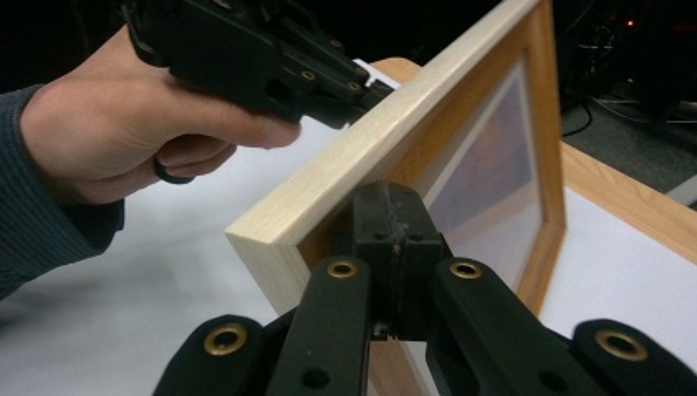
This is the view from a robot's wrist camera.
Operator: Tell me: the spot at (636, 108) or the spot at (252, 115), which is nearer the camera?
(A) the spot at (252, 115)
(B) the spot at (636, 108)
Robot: (A) the spot at (252, 115)
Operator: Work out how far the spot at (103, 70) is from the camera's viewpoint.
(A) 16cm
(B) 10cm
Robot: (A) 16cm
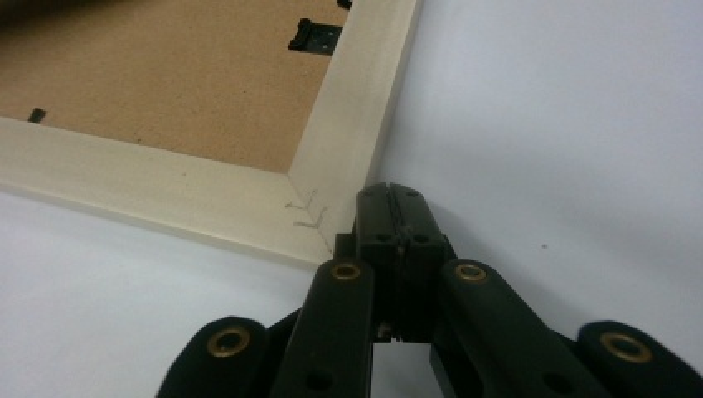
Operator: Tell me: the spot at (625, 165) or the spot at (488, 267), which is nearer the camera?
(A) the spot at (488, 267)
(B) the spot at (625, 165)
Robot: (A) the spot at (488, 267)
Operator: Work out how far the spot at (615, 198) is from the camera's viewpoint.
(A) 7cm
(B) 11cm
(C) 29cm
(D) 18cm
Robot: (B) 11cm
